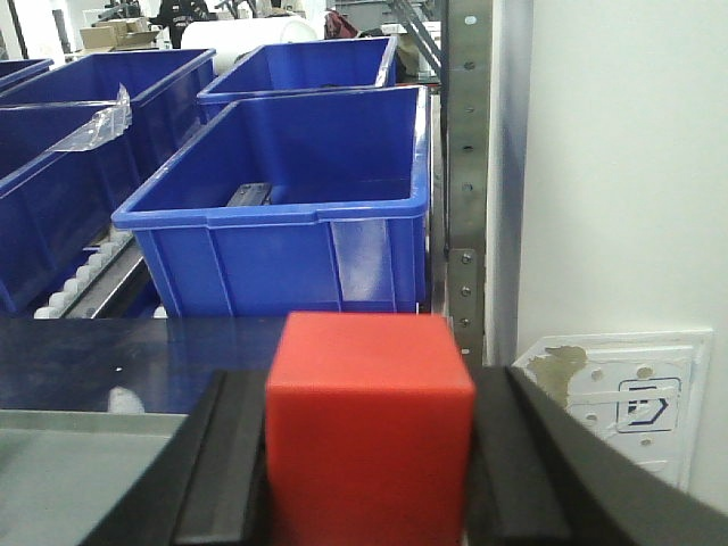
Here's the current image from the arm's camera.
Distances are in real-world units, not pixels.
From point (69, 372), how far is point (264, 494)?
0.586 m
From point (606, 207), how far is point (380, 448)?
0.759 m
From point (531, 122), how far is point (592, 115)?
0.073 m
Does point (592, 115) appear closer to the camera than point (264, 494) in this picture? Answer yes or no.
no
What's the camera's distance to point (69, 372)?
0.585 m
